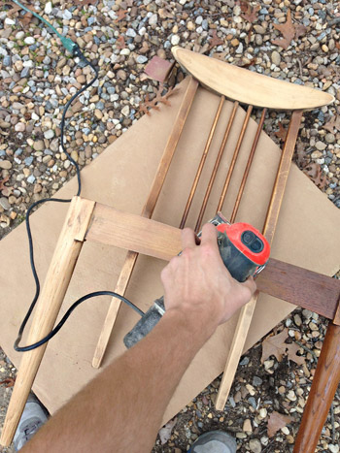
the wooden slat at pixel (268, 236) real-world length:
0.630 metres
